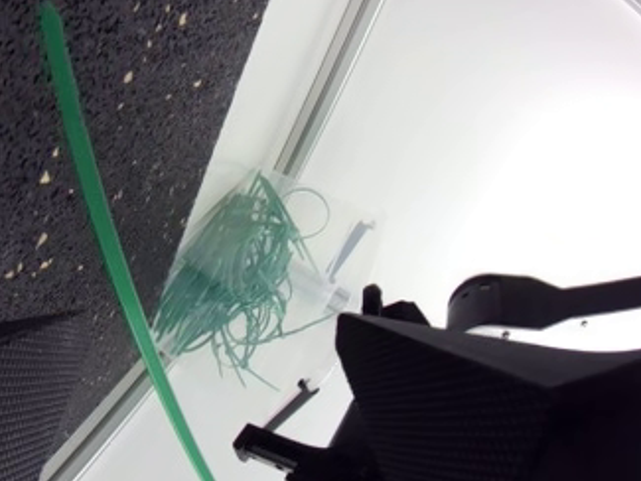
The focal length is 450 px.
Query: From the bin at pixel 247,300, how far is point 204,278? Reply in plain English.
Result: Just about 51 mm.
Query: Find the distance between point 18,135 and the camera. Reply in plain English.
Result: Depth: 107 mm.
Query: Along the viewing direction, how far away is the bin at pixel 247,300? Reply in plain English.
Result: That's 388 mm.
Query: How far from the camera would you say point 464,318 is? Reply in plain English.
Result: Roughly 262 mm from the viewpoint.
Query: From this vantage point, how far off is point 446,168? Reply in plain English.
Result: I'd estimate 673 mm.
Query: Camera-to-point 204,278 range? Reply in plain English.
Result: Looks like 406 mm.
